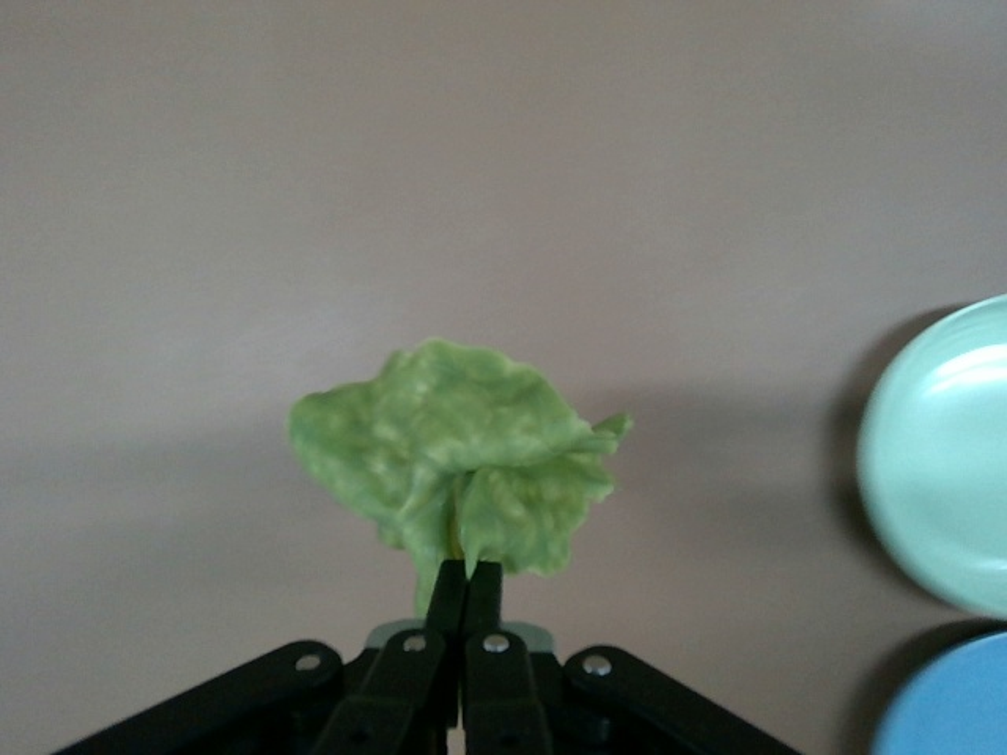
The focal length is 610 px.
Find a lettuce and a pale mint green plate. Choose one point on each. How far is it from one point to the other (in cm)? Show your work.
Lettuce: pixel (457, 449), depth ≈ 15.8 cm
Pale mint green plate: pixel (932, 455), depth ≈ 38.3 cm
Difference in the image plane ≈ 28.4 cm
Depth difference = 38.3 − 15.8 = 22.5 cm
Straight-line distance = √(difference in the image plane² + depth difference²) = √(28.4² + 22.5²) = 36.2 cm
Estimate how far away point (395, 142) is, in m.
0.419
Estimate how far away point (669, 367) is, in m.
0.409
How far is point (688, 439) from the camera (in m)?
0.408
